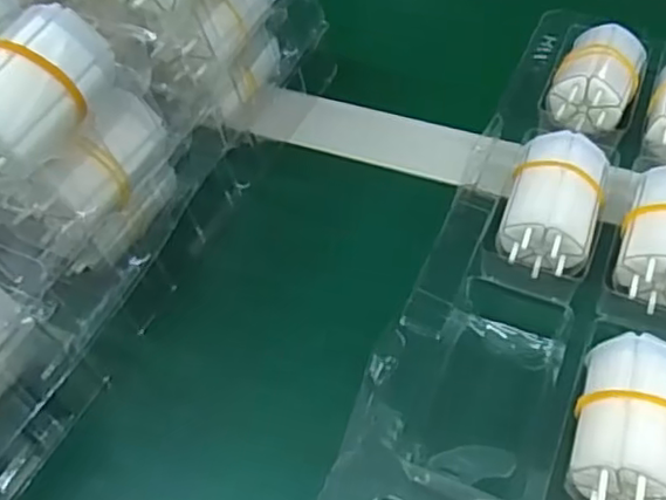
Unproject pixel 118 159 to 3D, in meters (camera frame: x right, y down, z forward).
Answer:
(-0.083, -0.035, 0.282)

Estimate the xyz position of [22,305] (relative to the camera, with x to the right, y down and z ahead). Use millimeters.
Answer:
(-108, 19, 258)

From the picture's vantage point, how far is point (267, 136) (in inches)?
14.57

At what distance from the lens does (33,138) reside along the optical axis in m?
0.249

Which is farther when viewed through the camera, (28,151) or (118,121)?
(118,121)

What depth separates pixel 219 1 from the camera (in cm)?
32.3

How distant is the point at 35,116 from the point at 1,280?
0.187ft

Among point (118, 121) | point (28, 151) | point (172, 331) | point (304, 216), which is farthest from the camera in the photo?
point (304, 216)

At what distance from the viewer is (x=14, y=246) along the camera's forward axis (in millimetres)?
254

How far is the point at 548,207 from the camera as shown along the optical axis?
0.303 metres

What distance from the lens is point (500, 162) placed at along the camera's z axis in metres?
0.341

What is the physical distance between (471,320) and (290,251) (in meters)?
0.101

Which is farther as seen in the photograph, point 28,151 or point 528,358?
point 528,358

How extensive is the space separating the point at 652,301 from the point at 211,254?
0.651ft

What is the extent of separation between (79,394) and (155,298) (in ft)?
0.165

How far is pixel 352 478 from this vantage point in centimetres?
26.6

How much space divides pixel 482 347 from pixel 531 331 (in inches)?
0.94

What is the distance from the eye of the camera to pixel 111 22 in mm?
320

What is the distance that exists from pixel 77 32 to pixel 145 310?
118 mm

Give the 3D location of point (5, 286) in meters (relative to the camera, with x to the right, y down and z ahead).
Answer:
(-0.111, 0.012, 0.249)

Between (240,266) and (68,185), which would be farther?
(240,266)

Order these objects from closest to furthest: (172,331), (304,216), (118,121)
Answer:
1. (118,121)
2. (172,331)
3. (304,216)

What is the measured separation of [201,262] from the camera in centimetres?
33.8
